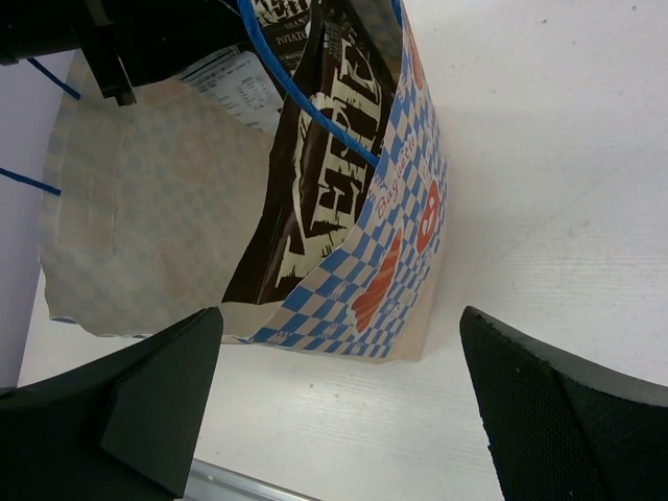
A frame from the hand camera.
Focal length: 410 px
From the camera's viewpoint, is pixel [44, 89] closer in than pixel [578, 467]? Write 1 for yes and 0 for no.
0
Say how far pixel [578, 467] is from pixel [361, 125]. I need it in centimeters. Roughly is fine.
20 cm
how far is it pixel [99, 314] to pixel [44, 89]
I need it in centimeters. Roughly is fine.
73 cm
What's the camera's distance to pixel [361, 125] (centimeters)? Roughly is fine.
24 cm
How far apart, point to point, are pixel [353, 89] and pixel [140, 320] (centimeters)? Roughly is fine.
22 cm
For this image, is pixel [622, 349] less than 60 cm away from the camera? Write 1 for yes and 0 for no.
1
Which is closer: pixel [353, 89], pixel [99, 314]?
pixel [353, 89]
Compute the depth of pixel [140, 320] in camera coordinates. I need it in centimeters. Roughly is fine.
30 cm
